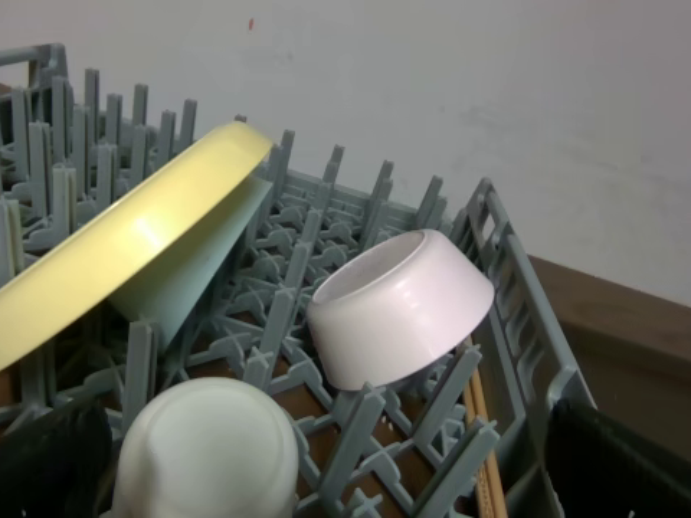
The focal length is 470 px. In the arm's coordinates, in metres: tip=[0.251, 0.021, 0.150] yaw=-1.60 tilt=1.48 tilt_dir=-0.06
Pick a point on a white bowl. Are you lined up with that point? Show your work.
White bowl: at (399, 304)
Where the gripper would land if lowered straight down: below the image
Offset right in the image: about 0.058 m
Offset up in the image: about 0.133 m
Image right, in the arm's axes = (cos(yaw), sin(yaw)) = (cos(-1.60), sin(-1.60)) = (-0.029, -1.000)
Image up, in the arm's axes = (-sin(yaw), cos(yaw)) = (1.000, -0.029)
Move = offset right * image right + offset up * image up = 0.058 * (-0.029, -1.000) + 0.133 * (1.000, -0.029) = (0.131, -0.062) m
Target = tip + move = (0.251, 0.021) + (0.131, -0.062) = (0.382, -0.041) m
Distance to move = sqrt(0.131^2 + (-0.062)^2) = 0.145 m
Lined up (within 0.02 m)? 0.145 >= 0.02, so no
